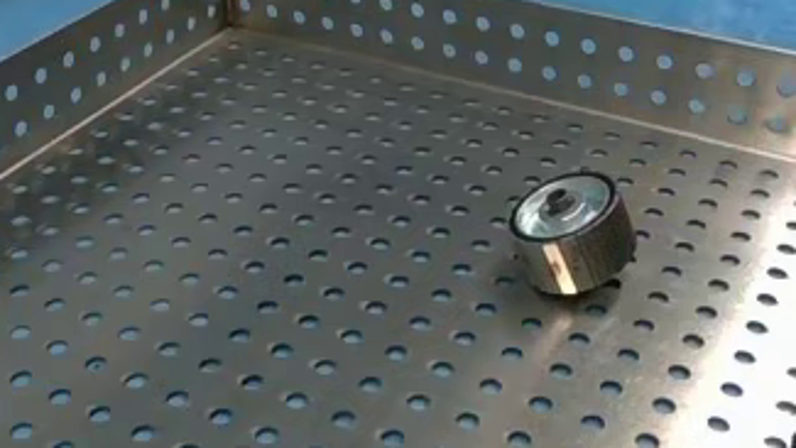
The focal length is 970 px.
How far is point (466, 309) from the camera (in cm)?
29.1
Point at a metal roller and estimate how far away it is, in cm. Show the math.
Pixel: (571, 228)
Endpoints: (554, 179), (591, 288)
Span in the image = √((591 - 554)² + (288 - 179)²) = 115 px
True span ≈ 3.6 cm
Distance from the camera = focal length × true span / span in the image = 970 × 3.6 / 115 = 30.4 cm
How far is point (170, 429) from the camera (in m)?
0.261
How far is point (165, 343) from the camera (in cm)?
28.5
